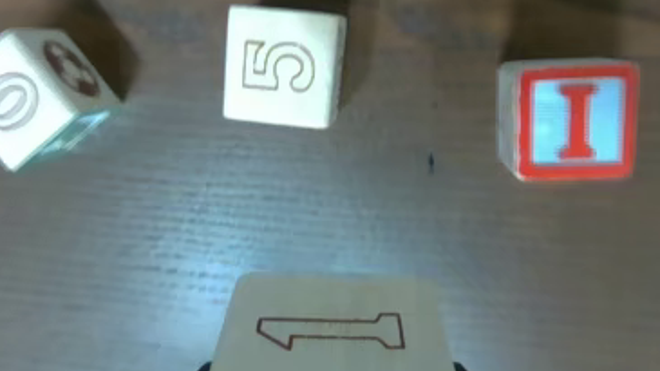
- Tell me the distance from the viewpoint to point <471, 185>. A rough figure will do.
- Roughly 19 centimetres
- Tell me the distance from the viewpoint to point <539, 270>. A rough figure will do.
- Roughly 19 centimetres
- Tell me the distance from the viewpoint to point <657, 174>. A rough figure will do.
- Roughly 18 centimetres
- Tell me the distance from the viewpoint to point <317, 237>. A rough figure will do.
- Roughly 20 centimetres
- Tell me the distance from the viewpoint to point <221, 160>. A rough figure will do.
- Roughly 20 centimetres
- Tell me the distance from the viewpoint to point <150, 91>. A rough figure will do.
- Roughly 19 centimetres
